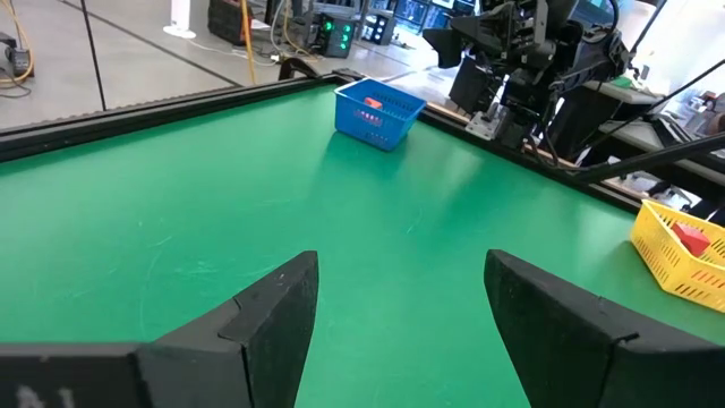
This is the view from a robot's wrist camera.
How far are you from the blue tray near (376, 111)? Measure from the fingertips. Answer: Around 41.6 centimetres.
